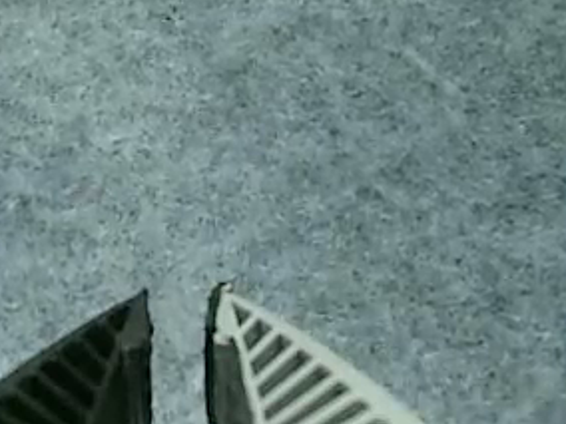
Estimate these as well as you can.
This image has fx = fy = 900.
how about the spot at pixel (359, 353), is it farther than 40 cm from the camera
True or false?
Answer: false
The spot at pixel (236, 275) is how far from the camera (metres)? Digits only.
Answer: 0.194
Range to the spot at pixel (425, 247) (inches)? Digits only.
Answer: 7.7
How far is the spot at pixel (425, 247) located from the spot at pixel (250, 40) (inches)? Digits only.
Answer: 2.3
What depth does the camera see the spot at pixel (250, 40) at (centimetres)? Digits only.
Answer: 19.9
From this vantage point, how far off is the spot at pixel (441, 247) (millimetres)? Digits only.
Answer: 195
